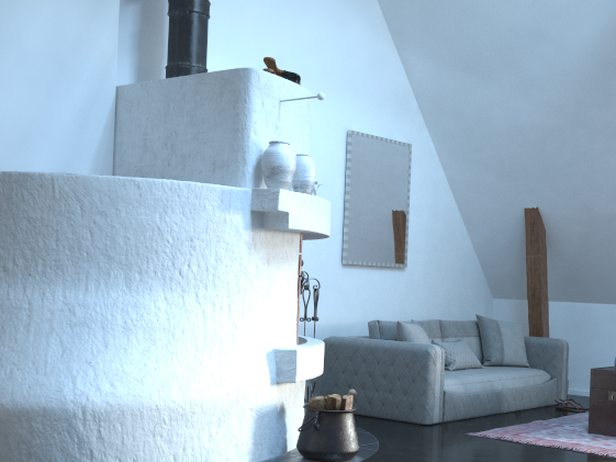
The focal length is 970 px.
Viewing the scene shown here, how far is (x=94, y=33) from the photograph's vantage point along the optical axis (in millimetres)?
6366

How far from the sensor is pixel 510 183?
31.2ft

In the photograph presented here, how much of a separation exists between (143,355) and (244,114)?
1.57 meters

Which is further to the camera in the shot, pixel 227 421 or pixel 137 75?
pixel 137 75

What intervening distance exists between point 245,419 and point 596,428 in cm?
307

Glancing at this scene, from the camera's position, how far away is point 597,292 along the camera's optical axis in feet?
32.0

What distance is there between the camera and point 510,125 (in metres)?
9.08

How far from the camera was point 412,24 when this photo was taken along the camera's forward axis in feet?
29.4

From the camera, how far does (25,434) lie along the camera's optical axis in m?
4.72

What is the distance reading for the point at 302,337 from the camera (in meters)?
7.01

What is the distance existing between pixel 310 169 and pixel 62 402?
6.83ft

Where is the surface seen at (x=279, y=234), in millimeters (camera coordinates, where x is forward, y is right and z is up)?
(5931, -174, -21)

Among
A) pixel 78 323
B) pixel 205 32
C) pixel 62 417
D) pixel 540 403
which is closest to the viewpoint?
pixel 62 417

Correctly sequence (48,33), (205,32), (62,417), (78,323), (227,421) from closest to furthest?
(62,417), (78,323), (227,421), (48,33), (205,32)

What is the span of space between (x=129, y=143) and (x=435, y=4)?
3557 millimetres

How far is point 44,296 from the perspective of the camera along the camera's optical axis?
202 inches

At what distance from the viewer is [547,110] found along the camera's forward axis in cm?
876

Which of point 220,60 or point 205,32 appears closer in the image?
point 205,32

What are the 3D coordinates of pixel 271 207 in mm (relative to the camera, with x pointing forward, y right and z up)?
(5636, -209, 132)

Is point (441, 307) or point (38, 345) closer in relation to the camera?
point (38, 345)

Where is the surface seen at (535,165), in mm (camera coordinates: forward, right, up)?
(9204, 2138, 617)

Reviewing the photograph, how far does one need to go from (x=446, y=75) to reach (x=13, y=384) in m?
5.56

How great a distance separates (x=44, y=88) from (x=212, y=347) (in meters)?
2.00
